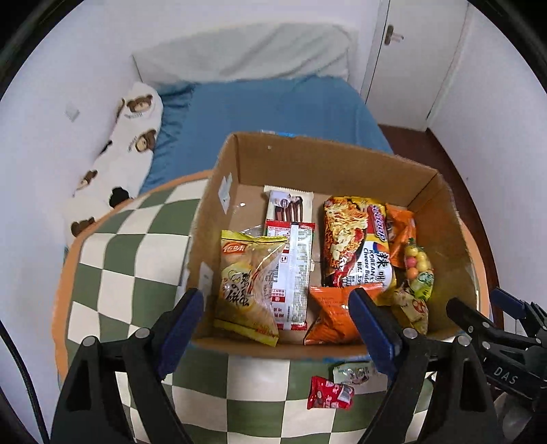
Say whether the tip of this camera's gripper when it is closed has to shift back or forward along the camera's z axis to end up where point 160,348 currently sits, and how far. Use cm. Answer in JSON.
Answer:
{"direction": "back", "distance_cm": 7.0}

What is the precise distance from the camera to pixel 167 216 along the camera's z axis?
0.31 meters

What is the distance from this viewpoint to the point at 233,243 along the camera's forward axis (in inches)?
9.45

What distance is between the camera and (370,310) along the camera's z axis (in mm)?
85

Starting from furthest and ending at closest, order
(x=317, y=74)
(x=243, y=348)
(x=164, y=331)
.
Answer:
(x=317, y=74), (x=243, y=348), (x=164, y=331)

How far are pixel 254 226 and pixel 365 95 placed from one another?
5.707 feet

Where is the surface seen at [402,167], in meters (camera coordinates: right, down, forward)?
(0.191, -0.095, 0.265)

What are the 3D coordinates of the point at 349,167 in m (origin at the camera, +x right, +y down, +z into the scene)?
(0.109, -0.091, 0.283)

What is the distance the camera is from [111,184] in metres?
0.69

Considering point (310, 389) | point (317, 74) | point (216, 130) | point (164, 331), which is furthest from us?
point (317, 74)

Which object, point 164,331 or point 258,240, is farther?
point 258,240

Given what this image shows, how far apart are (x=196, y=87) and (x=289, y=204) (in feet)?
4.30

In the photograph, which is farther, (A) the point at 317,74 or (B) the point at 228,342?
(A) the point at 317,74

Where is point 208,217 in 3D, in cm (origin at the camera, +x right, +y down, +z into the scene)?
(-7.1, -1.4, 21.9)

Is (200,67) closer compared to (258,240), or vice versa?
(258,240)

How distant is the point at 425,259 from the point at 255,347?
25.3 centimetres

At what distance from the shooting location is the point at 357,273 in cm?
24.9

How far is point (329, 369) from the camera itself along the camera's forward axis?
228mm

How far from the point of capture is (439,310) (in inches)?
8.71

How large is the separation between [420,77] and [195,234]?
207.3 centimetres

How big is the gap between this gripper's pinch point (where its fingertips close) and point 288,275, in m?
0.12

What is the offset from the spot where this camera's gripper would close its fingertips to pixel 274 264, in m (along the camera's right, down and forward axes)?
(0.000, 0.002, 0.097)

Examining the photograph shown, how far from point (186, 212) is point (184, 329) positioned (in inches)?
10.22

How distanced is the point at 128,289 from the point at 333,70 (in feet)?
5.23

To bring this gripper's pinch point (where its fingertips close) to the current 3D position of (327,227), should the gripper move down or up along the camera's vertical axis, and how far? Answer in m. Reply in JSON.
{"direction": "up", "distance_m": 0.039}

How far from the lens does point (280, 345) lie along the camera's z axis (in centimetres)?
20.9

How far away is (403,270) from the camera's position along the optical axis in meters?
0.29
